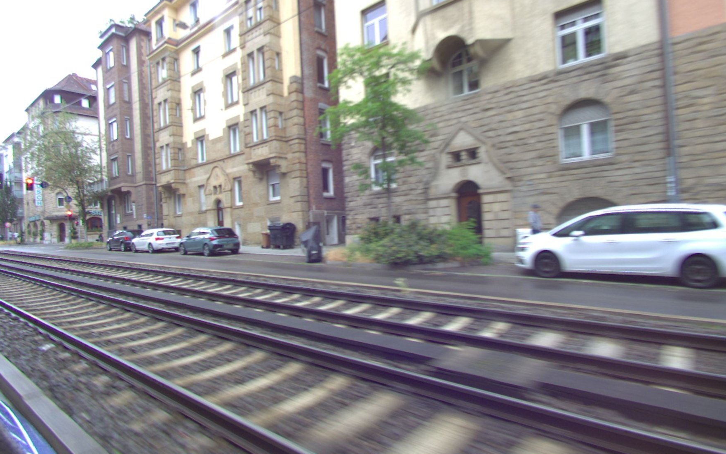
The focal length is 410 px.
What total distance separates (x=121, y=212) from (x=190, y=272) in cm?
3100

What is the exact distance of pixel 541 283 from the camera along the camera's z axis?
963cm

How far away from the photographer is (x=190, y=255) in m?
22.0

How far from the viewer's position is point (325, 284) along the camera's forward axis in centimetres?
958

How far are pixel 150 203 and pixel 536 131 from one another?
32.2 metres

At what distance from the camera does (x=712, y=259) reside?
8255mm

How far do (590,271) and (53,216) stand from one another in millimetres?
62396

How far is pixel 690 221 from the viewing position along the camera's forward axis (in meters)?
8.52

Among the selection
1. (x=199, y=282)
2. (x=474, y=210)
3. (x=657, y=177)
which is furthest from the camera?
(x=474, y=210)

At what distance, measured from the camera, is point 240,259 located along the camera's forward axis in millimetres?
18510

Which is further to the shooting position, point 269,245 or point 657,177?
point 269,245

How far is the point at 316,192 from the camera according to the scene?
23.6m

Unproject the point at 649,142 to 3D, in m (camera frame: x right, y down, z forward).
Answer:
(8.68, -2.51, 12.79)

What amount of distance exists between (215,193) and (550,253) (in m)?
23.6

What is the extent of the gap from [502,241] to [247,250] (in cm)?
1420

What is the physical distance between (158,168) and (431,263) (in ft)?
87.4

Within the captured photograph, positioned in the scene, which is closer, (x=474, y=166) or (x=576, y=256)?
(x=576, y=256)

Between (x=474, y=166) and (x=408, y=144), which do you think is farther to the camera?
(x=474, y=166)

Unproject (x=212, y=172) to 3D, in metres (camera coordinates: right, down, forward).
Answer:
(-10.38, -3.67, 28.00)

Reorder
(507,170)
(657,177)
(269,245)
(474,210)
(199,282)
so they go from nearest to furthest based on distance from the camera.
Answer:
(199,282) < (657,177) < (507,170) < (474,210) < (269,245)

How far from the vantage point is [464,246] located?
42.7 feet

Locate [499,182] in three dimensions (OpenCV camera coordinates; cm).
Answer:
(506, -160, 1549)

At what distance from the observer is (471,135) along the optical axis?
52.8 ft
